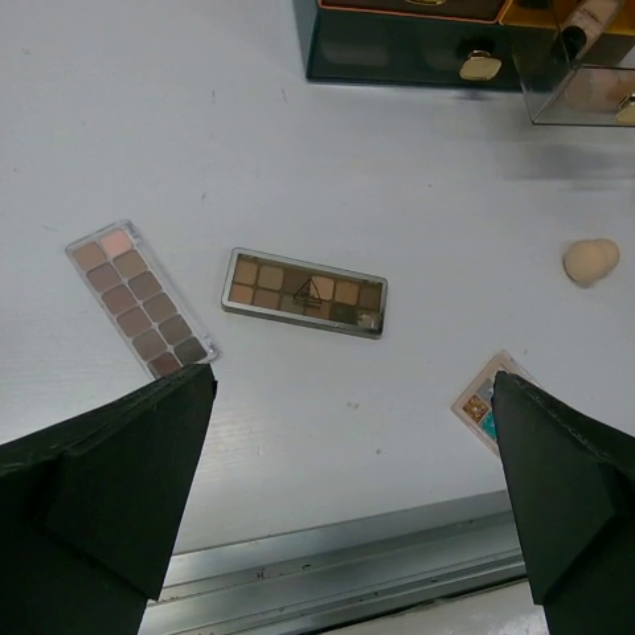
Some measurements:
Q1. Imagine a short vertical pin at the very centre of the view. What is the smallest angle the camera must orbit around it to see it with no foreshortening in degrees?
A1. 69

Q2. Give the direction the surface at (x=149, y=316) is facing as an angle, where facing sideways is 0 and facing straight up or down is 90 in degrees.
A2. 89

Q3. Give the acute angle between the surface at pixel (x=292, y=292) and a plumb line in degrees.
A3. 89

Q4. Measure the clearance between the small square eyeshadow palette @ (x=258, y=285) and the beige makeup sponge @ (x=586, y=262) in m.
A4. 0.178

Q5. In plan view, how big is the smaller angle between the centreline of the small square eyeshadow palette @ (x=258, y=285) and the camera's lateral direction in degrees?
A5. 8

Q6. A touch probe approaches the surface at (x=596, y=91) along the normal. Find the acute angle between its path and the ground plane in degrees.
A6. 4

